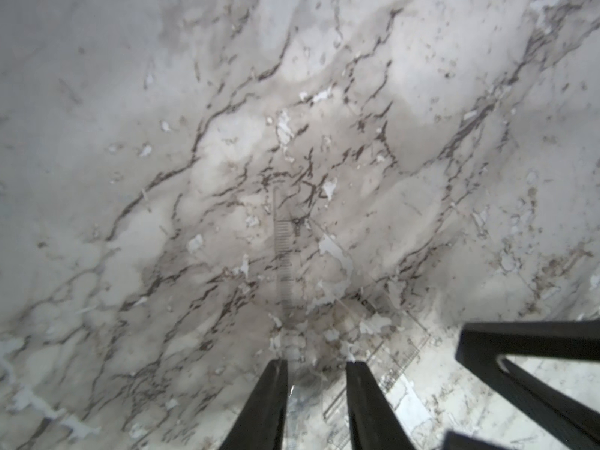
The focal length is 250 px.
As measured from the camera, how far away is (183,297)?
0.090 meters

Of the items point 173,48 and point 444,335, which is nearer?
point 173,48

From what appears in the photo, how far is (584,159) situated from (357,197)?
0.377 ft

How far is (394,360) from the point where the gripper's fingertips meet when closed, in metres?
0.037

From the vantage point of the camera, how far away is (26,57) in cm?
7.6

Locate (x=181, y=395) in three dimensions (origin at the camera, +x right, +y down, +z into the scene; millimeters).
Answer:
(-43, 58, 93)

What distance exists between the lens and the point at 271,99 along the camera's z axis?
0.285 ft

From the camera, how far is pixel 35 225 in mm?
81

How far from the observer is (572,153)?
0.360ft

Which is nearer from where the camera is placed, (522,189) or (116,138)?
(116,138)

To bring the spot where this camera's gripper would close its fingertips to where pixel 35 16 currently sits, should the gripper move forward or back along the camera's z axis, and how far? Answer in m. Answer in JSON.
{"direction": "back", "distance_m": 0.019}

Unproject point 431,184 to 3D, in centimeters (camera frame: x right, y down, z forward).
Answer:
(5.4, -1.5, 10.0)

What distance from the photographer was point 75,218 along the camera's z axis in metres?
0.082

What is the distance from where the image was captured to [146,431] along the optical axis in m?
0.092

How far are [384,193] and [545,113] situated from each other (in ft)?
0.271

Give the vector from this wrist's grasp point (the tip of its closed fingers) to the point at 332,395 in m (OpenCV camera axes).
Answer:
(0.007, 0.014, 0.009)

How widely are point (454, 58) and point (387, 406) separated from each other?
0.117 m

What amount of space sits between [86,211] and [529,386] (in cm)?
15.2

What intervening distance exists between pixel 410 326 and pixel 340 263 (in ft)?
0.140

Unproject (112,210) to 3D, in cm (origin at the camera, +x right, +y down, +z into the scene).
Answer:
(-5.9, -0.4, 8.3)

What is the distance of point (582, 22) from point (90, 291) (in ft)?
0.708

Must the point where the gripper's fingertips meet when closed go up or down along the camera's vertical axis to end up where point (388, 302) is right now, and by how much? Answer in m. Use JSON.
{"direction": "up", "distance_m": 0.022}

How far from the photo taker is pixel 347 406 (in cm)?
9.7

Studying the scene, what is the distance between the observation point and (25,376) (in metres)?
0.084
